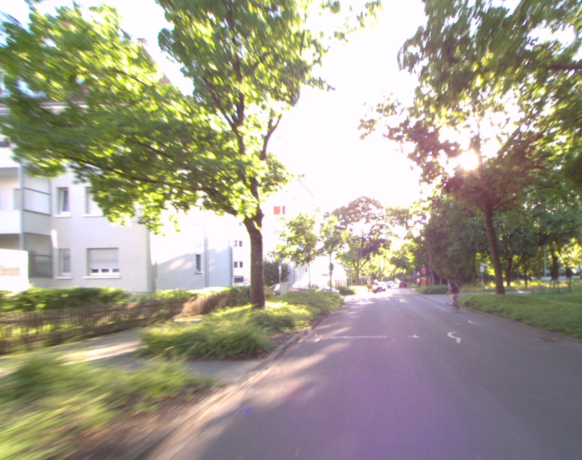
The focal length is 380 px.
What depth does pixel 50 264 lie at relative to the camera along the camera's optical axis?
2153 centimetres

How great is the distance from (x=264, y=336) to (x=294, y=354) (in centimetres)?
87

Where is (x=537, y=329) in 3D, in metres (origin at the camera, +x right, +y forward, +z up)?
(7.45, 9.92, -2.92)

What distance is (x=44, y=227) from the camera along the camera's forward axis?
847 inches

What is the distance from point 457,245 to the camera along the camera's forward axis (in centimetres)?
4165

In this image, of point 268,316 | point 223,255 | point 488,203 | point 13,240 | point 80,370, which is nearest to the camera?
point 80,370

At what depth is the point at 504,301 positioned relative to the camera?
50.0ft

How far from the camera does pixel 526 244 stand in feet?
108

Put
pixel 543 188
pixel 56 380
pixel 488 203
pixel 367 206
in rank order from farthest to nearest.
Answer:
1. pixel 367 206
2. pixel 543 188
3. pixel 488 203
4. pixel 56 380

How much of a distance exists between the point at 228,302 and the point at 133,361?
12094 mm

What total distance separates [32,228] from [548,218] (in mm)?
38166

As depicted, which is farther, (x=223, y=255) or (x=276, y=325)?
(x=223, y=255)

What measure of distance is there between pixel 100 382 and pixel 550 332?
10435 mm

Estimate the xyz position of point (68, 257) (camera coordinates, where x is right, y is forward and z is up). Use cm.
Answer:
(-1072, 2161, -155)

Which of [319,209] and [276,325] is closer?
[276,325]

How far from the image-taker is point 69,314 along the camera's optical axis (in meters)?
10.7

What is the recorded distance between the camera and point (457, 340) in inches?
375

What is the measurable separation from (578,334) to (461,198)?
12.8 m

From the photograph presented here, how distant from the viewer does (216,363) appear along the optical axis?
772 centimetres

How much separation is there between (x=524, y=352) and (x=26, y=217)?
21.9 metres

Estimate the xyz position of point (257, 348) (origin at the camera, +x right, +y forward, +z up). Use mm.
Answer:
(-657, 7971, -2502)

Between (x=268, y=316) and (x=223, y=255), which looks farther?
(x=223, y=255)

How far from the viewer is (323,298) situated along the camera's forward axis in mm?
20375
